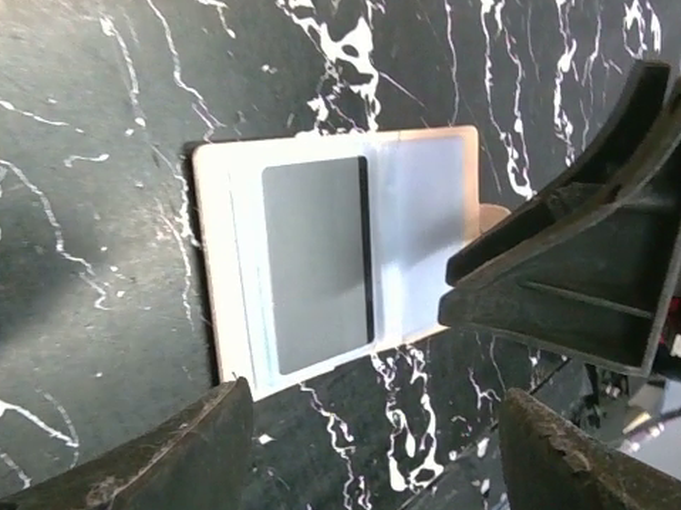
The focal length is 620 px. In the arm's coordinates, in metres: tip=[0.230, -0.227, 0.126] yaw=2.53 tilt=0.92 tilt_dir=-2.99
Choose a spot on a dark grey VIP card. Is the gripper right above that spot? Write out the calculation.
Dark grey VIP card: at (313, 192)
Where the gripper would land: (163, 299)
Offset right in the picture ≈ 0.062 m
Offset up in the picture ≈ 0.036 m
Picture right, in the arm's axes = (cos(yaw), sin(yaw)) = (cos(2.53), sin(2.53)) = (-0.819, 0.574)
Picture up, in the arm's axes = (-sin(yaw), cos(yaw)) = (-0.574, -0.819)
Move = offset right × picture right + offset up × picture up = 0.062 × (-0.819, 0.574) + 0.036 × (-0.574, -0.819) = (-0.071, 0.006) m
New position = tip + move = (0.230, -0.227) + (-0.071, 0.006) = (0.159, -0.221) m
Length of the move = √((-0.071)² + 0.006²) = 0.071 m
Lined up (within 0.02 m)? 0.071 ≥ 0.02, so no
